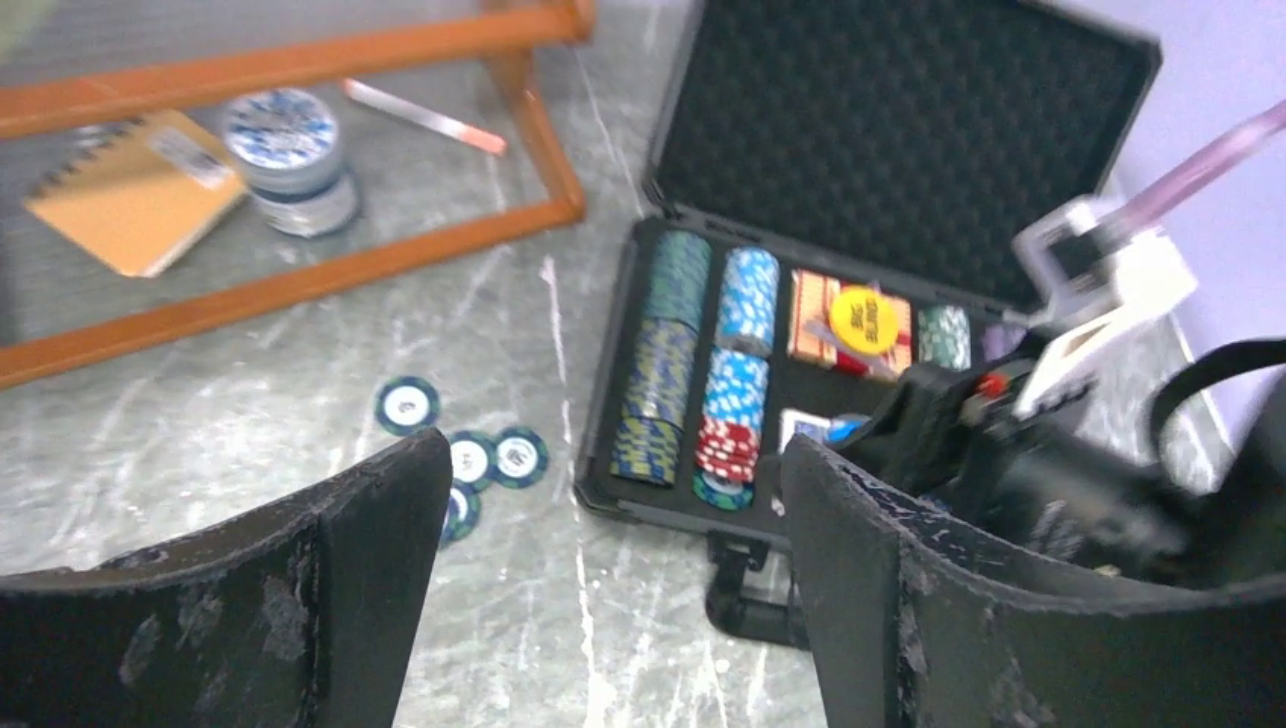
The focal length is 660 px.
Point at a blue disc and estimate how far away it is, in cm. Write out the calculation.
Pixel: (408, 402)
Endpoints: (375, 406), (440, 406)
Size in the image = 440 − 375 = 65 px
Physical size ≈ 4.1 cm
Depth = focal length × physical size ÷ size in the image = 660 × 4.1 ÷ 65 = 41.6 cm
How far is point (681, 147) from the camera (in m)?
0.468
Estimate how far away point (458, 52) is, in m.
0.347
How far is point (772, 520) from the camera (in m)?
0.405
